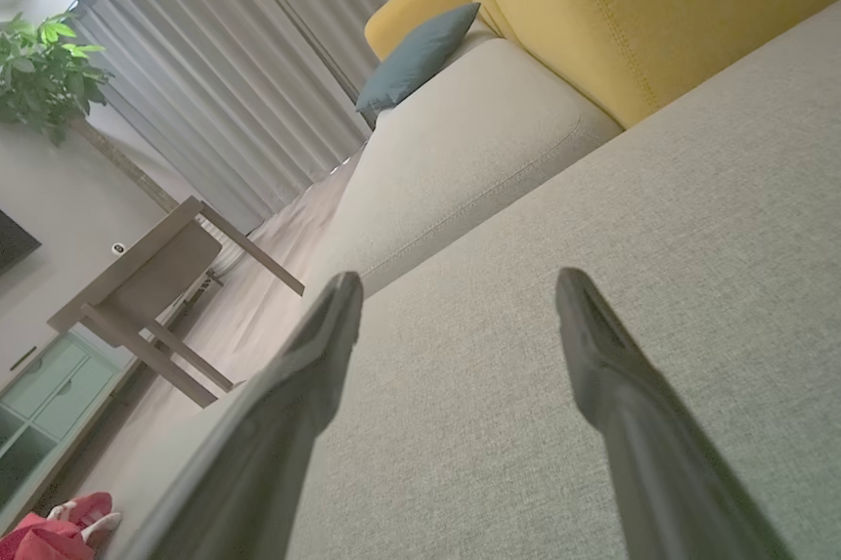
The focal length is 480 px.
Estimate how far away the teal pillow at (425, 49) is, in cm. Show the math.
True size: about 54.3 cm
Endpoints: (365, 110), (472, 3)
Apparent size = sqrt((472 - 365)^2 + (110 - 3)^2) = 151 px
Distance from the camera = focal length * true size / apparent size = 480 * 54.3 / 151 = 172.6 cm
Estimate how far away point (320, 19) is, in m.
3.502
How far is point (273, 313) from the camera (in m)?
2.048
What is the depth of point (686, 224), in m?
0.276
